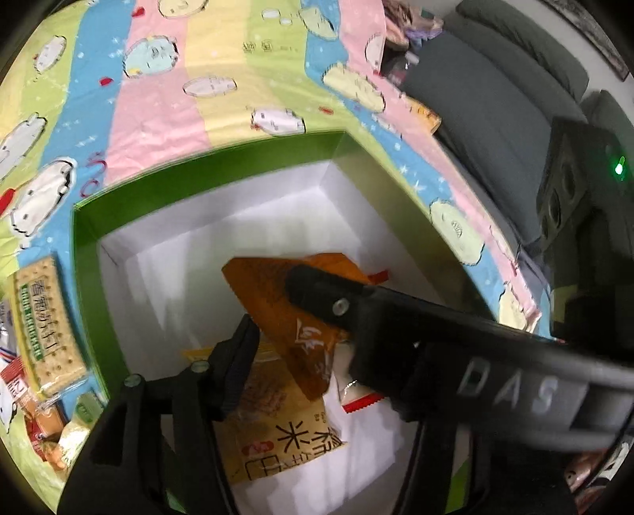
Which is closer to the camera if you compare the grey sofa at [495, 99] and the orange snack packet at [273, 285]?
Answer: the orange snack packet
Along the viewing direction, how far away is pixel [271, 103]? [millimeters]
Answer: 284 mm
Does pixel [263, 201] appear deeper in the image than pixel [414, 237]? Return a boolean.
Answer: true
More than 150 mm between the camera and pixel [361, 119]? Return a boolean.
Answer: true
Between the grey sofa at [495, 99] and the orange snack packet at [273, 285], how far is it? [millimeters]
Answer: 738 mm
what's the gap in depth from pixel [245, 431] to pixel [203, 293]
[millimeters]
Answer: 57 mm
What's the depth of pixel [328, 287] in this frame? [millimeters]
Answer: 86 mm
